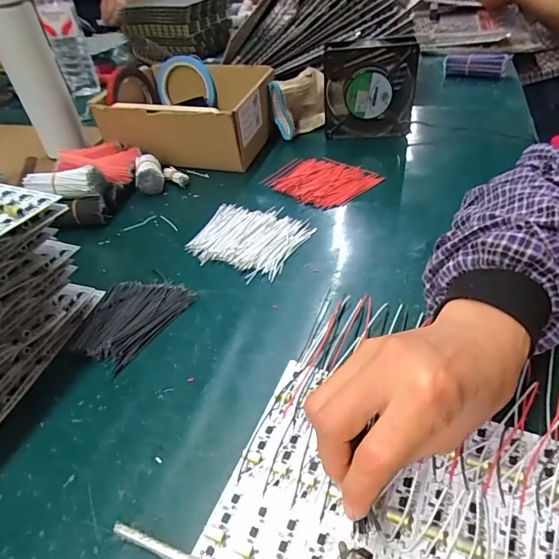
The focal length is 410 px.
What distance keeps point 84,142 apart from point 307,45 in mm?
397

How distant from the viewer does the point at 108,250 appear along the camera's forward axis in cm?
45.0

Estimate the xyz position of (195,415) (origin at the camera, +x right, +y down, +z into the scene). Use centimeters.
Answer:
(-5.9, 9.5, 28.5)

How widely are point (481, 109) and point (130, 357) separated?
0.619m

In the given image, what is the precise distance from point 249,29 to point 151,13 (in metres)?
0.590

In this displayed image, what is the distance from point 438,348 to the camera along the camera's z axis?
210 mm

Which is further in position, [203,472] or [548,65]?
[548,65]

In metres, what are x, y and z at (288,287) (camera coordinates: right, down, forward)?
(0.008, 0.008, 0.376)

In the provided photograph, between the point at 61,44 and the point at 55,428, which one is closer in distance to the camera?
the point at 55,428

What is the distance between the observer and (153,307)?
0.365 meters

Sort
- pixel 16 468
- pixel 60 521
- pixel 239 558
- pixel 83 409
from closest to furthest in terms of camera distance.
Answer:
pixel 239 558
pixel 60 521
pixel 16 468
pixel 83 409

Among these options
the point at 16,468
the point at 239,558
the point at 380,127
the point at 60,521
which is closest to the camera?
the point at 239,558

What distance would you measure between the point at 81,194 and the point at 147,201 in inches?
3.07

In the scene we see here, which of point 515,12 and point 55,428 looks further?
point 515,12

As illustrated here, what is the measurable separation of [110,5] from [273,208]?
6.365ft

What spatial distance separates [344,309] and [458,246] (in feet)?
0.332

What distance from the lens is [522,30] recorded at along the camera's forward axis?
0.882 meters

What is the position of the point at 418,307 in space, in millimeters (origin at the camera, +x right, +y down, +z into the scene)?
(116, 23, 340)

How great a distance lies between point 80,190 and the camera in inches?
18.70

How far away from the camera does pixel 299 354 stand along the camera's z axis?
0.315 meters

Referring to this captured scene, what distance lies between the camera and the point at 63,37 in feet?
2.891

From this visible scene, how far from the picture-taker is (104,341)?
0.336m

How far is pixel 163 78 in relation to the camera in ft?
2.269
